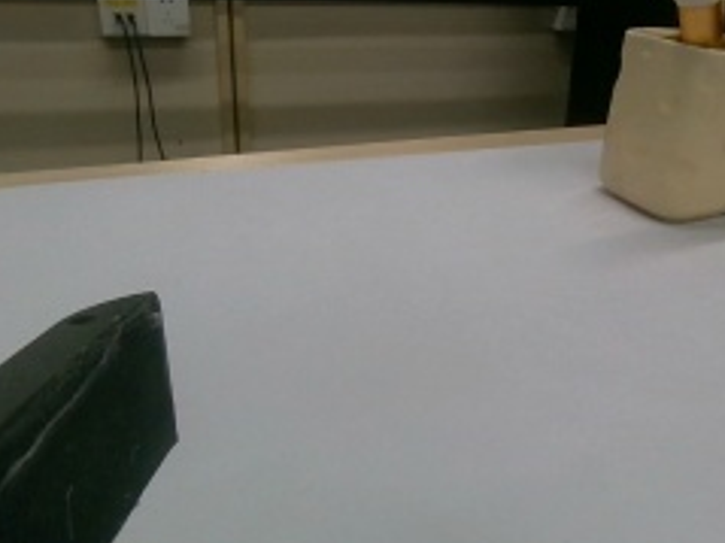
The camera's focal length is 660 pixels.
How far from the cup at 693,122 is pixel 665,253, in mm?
80 millimetres
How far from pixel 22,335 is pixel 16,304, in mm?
27 millimetres
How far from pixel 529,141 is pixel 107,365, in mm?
600 millimetres
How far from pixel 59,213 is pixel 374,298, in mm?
201 millimetres
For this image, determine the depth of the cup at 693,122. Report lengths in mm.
376 millimetres
